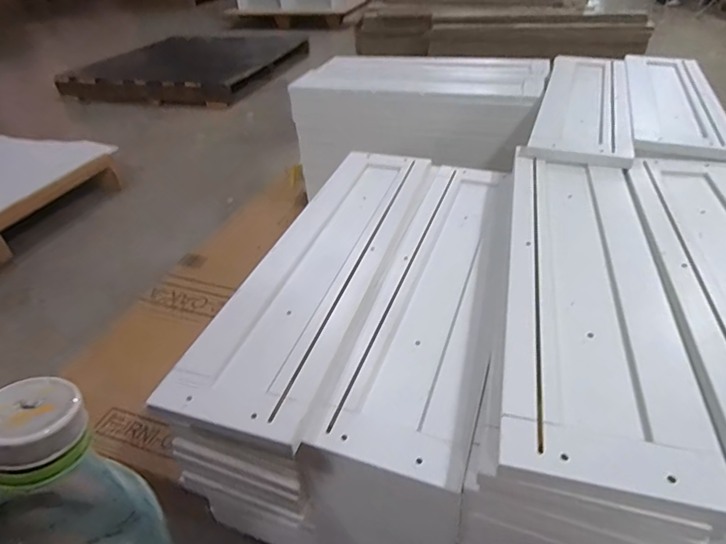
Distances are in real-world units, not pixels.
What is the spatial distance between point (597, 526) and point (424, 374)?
0.178m

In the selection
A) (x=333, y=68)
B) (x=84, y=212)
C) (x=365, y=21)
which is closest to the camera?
(x=333, y=68)

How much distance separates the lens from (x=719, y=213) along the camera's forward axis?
559 mm

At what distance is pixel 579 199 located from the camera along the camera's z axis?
59.0 centimetres

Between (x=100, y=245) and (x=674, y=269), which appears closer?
(x=674, y=269)

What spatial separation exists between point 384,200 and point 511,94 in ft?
1.544

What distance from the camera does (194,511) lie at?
27.52 inches

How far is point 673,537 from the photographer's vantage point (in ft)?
0.987

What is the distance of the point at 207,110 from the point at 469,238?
6.643 ft

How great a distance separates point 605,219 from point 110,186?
152.4 centimetres

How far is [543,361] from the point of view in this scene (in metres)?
0.377

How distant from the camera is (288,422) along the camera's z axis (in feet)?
1.242

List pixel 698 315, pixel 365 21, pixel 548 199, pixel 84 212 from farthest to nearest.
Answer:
pixel 365 21, pixel 84 212, pixel 548 199, pixel 698 315

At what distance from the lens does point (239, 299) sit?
50.5cm

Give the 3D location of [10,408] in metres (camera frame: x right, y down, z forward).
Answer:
(-0.114, 0.044, 0.150)

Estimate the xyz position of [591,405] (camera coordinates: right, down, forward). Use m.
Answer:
(0.172, 0.100, 0.346)

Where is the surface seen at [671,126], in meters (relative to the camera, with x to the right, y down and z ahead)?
(0.475, -0.224, 0.711)

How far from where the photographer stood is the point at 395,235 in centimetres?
60.5

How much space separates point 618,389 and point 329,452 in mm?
233

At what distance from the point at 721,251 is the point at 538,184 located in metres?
0.216

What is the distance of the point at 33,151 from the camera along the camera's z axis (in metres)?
1.721

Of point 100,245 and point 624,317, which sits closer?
point 624,317
